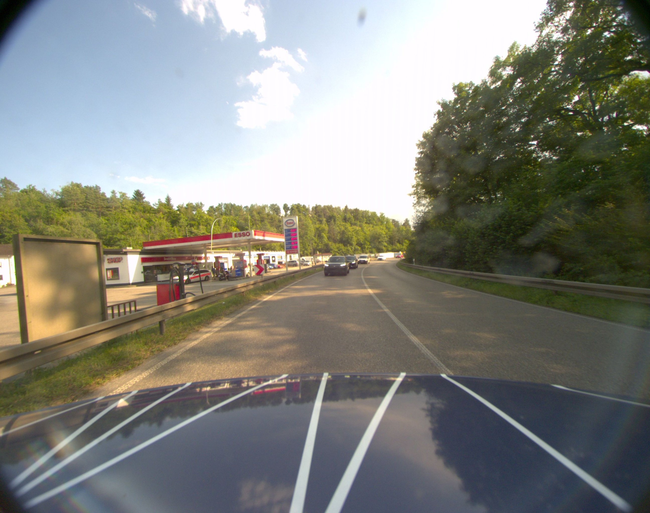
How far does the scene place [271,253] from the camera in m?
62.0

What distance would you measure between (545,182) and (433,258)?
26.2ft

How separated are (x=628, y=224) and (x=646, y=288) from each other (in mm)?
2486

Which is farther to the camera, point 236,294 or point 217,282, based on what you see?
point 217,282

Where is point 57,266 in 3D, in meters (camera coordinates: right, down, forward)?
(-4.61, 0.12, 3.92)

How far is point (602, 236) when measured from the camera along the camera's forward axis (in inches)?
338

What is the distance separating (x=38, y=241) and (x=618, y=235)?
370 feet

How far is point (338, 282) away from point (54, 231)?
78500 millimetres

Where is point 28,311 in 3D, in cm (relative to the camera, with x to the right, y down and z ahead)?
(-456, 80, 349)

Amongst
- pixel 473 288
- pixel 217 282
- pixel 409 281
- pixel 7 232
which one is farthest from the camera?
pixel 7 232

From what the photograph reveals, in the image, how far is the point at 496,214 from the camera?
41.9 ft

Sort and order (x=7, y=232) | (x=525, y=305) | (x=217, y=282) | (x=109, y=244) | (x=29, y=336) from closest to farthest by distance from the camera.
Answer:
1. (x=29, y=336)
2. (x=525, y=305)
3. (x=217, y=282)
4. (x=7, y=232)
5. (x=109, y=244)

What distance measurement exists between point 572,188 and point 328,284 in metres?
14.6

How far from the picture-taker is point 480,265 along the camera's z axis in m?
12.1

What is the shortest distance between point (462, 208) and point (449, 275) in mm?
11862

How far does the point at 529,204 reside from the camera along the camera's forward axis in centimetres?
1199

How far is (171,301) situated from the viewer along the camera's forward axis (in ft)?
33.3

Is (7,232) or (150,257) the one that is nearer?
(150,257)

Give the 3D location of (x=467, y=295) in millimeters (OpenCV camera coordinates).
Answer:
(5740, 1487, 9293)

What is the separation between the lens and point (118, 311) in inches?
194

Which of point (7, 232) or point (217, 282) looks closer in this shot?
point (217, 282)

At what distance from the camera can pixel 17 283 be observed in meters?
3.35

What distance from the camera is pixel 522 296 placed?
7703mm
